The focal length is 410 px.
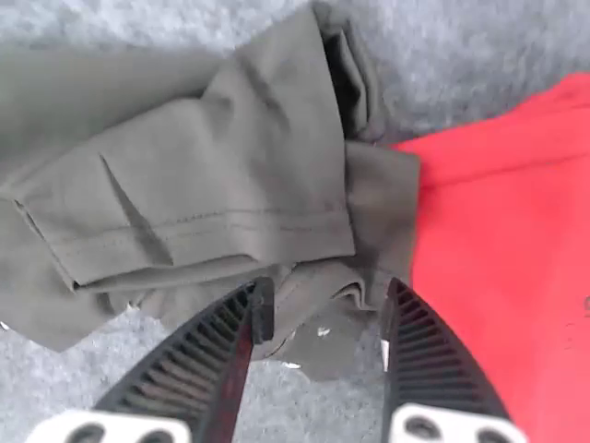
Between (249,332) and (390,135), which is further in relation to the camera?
(390,135)

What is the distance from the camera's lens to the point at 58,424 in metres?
0.070

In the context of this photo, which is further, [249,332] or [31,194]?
[31,194]

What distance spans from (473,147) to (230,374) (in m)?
0.107

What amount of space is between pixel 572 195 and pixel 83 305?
0.629ft

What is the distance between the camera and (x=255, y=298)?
11.9 cm

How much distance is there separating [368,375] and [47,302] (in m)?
0.150

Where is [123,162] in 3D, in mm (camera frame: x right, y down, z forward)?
(-68, -22, 156)

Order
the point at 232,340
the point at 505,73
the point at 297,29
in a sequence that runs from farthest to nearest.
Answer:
the point at 505,73
the point at 297,29
the point at 232,340

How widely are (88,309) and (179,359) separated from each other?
10.6cm

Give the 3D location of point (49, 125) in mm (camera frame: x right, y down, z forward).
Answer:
(-100, -38, 165)

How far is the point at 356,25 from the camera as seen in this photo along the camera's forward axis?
173 millimetres

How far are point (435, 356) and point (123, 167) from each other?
0.126m

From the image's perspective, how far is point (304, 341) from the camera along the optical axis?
0.196 meters

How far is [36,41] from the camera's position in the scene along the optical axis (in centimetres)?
16.6

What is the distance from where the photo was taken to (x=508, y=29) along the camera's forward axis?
177 millimetres

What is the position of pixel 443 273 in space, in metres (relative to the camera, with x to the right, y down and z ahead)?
(0.054, 0.020, 0.161)

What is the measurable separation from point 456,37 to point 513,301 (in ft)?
0.362

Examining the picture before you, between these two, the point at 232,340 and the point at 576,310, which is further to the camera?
the point at 576,310

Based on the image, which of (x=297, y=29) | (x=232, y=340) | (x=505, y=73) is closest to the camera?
(x=232, y=340)

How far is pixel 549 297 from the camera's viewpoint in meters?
0.158

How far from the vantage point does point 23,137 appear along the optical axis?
0.535 feet

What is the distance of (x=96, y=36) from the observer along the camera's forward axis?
0.168 meters
